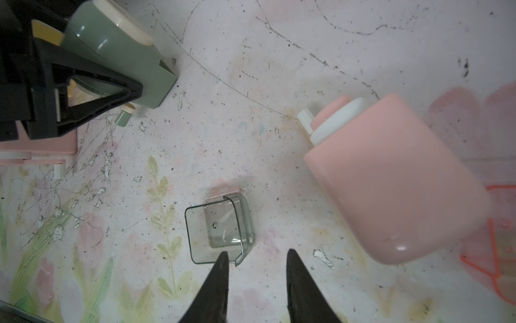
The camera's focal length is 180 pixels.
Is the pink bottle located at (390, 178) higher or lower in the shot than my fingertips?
Higher
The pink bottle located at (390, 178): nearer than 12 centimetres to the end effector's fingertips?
Yes
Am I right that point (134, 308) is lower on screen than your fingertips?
Yes
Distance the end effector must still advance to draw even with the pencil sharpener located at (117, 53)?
4.6 inches
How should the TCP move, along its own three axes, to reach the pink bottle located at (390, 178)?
Right: 2.3 inches, up: 1.7 inches, forward: 0.2 inches
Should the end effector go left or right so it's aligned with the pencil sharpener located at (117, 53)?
Left
